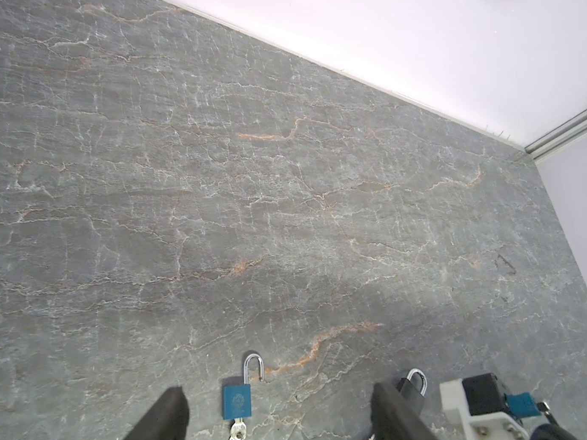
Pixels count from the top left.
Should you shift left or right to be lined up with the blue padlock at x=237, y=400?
left
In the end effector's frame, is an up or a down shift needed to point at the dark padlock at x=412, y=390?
down
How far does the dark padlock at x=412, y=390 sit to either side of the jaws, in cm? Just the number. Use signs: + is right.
15.5
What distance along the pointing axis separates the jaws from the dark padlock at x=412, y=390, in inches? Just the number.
5.9
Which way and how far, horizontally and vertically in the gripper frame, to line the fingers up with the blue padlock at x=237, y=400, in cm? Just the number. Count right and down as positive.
(-3.0, 14.2)
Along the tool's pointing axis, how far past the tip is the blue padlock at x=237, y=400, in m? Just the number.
0.105
